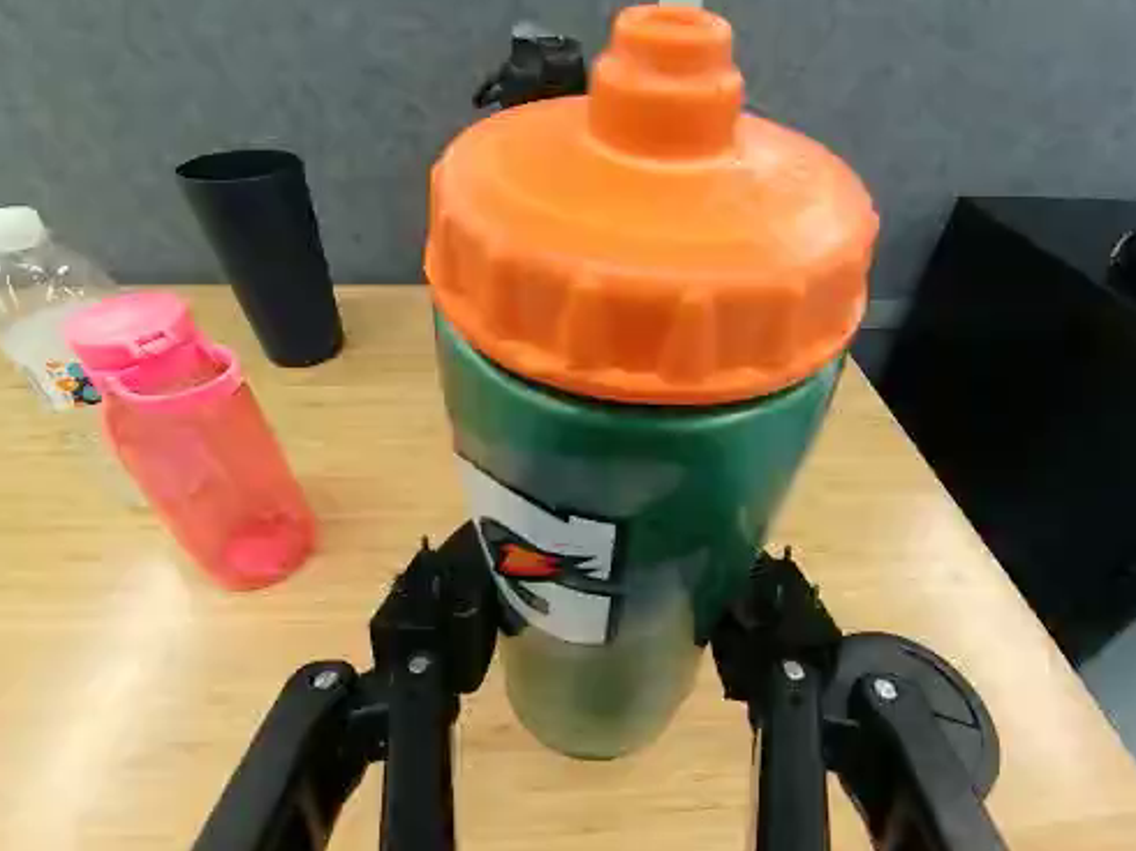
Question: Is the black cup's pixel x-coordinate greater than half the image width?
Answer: no

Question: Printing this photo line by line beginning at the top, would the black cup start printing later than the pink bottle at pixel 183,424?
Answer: no

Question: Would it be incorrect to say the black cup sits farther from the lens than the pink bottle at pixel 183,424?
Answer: no

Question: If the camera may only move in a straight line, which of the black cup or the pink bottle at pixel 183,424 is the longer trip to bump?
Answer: the black cup

